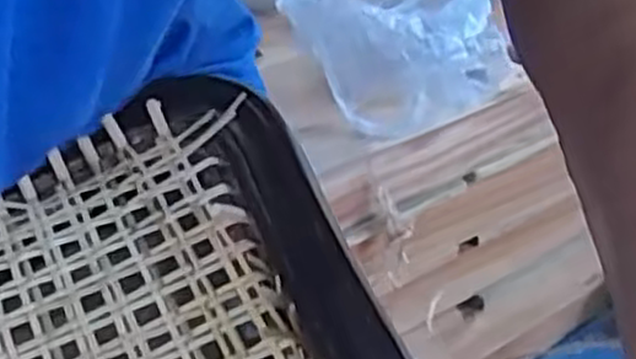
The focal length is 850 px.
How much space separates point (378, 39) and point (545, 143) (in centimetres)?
21.1

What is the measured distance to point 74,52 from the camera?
0.285 meters

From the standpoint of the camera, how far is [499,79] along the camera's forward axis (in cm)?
63.1

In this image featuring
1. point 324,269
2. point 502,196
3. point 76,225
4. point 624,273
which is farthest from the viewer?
point 502,196

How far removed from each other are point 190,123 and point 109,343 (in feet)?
0.348

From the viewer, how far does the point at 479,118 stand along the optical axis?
0.647 meters

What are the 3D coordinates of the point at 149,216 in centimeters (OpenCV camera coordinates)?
(-6.9, 1.5, 34.9)

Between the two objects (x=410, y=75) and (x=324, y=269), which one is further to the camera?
(x=410, y=75)

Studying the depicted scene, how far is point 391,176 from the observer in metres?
0.603

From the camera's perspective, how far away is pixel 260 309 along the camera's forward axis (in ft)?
1.035

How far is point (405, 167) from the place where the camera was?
2.050ft

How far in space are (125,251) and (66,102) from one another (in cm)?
6.9

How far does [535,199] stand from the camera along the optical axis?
718mm

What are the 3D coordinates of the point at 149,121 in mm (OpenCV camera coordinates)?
(-74, -26, 373)

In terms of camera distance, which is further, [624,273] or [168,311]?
[168,311]

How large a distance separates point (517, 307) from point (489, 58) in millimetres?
255

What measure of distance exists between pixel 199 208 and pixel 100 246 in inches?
1.66

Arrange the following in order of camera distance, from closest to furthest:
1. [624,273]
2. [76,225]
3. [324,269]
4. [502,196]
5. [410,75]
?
[624,273]
[324,269]
[76,225]
[410,75]
[502,196]

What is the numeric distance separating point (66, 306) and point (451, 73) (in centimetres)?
35.0

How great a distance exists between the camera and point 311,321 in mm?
309

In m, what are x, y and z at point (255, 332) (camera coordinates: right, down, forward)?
(-0.023, 0.056, 0.312)

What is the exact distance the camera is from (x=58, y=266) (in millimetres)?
336

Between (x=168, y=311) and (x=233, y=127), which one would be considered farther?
(x=233, y=127)
